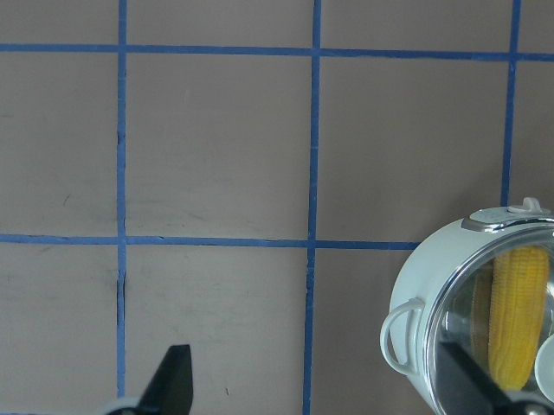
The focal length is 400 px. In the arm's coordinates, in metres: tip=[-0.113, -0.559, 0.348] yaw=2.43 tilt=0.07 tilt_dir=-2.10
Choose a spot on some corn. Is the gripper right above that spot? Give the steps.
Corn: at (520, 274)
Where the gripper would land: (292, 243)
Gap right in the picture ≈ 0.233 m
Gap up in the picture ≈ -0.024 m
Picture right, in the arm's axes = (cos(yaw), sin(yaw)) = (cos(2.43), sin(2.43)) = (-0.757, 0.653)
Picture up, in the arm's axes = (-sin(yaw), cos(yaw)) = (-0.653, -0.757)
Move = gap right · picture right + gap up · picture up = 0.233 · (-0.757, 0.653) + (-0.024) · (-0.653, -0.757) = (-0.161, 0.170) m
New position = tip + move = (-0.113, -0.559) + (-0.161, 0.170) = (-0.274, -0.389) m
Distance to move = √((-0.161)² + 0.170²) = 0.234 m
Lined up (within 0.02 m)? 0.234 ≥ 0.02, so no
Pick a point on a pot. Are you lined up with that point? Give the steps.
Pot: at (473, 287)
Where the gripper would land: (292, 243)
Gap right in the picture ≈ 0.215 m
Gap up in the picture ≈ -0.051 m
Picture right, in the arm's axes = (cos(yaw), sin(yaw)) = (cos(2.43), sin(2.43)) = (-0.757, 0.653)
Picture up, in the arm's axes = (-sin(yaw), cos(yaw)) = (-0.653, -0.757)
Move = gap right · picture right + gap up · picture up = 0.215 · (-0.757, 0.653) + (-0.051) · (-0.653, -0.757) = (-0.129, 0.179) m
New position = tip + move = (-0.113, -0.559) + (-0.129, 0.179) = (-0.242, -0.380) m
Distance to move = √((-0.129)² + 0.179²) = 0.221 m
Lined up (within 0.02 m)? 0.221 ≥ 0.02, so no
